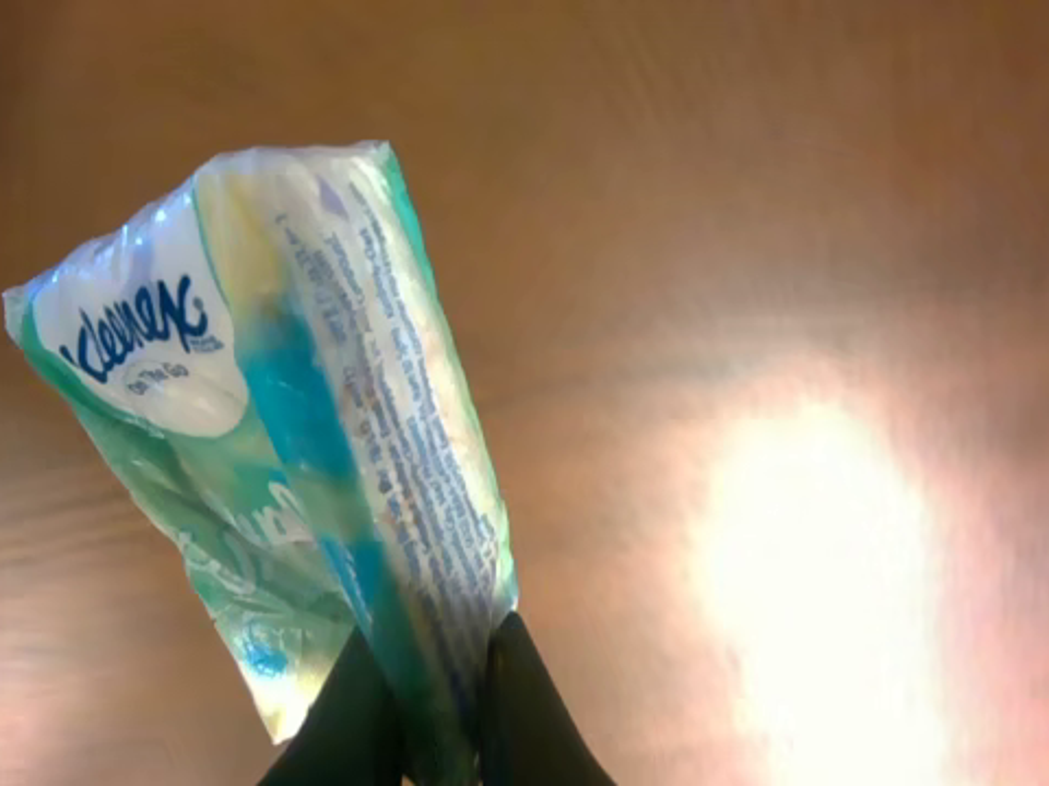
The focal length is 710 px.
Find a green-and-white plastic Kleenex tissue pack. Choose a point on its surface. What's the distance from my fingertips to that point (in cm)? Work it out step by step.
Where the fingertips would meet: at (435, 650), depth ≈ 9.5 cm
Green-and-white plastic Kleenex tissue pack: at (160, 313), depth ≈ 7.6 cm
Ahead = object depth − fingertip depth = 7.6 − 9.5 = -1.9 cm
Right of the fingertips ≈ -2.9 cm
Down from the fingertips ≈ -4.3 cm
Total distance = √(ahead² + right² + down²) = √((-1.9)² + (-2.9)² + (-4.3)²) = 5.5 cm
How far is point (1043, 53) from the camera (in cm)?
25.7
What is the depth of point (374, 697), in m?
0.07
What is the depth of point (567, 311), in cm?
28.4
